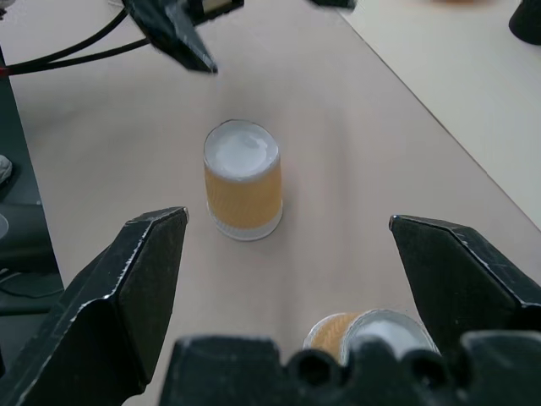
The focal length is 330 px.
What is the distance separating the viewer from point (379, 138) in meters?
0.334

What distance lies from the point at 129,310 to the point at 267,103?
31.1 cm

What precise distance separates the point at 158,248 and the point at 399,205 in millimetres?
266

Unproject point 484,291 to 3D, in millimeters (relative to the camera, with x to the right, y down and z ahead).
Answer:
(42, 17, 64)

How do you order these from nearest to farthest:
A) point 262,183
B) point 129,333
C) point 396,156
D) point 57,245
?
point 129,333 < point 262,183 < point 57,245 < point 396,156

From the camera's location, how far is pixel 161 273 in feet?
0.251

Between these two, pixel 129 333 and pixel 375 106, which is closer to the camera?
pixel 129 333

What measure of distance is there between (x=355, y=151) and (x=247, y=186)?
15.0cm

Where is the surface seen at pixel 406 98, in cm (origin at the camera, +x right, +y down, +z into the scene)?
(15.0, -11.2, 36.2)

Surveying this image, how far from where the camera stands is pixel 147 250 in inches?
2.72

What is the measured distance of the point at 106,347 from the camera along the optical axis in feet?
0.197

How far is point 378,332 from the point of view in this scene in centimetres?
17.9

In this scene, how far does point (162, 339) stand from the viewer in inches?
2.97

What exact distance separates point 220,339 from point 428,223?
0.061 meters

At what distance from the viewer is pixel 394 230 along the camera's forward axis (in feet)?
0.342

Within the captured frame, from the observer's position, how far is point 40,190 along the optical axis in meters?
0.285

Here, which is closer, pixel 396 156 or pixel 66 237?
pixel 66 237

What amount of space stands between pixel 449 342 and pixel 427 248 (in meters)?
0.022

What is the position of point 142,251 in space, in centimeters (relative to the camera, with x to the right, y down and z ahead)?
(-2.5, 1.0, 6.7)

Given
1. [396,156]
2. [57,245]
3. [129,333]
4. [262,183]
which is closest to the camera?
[129,333]

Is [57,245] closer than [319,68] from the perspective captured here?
Yes

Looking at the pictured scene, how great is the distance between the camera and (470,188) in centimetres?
31.1

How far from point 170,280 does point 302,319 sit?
0.618ft
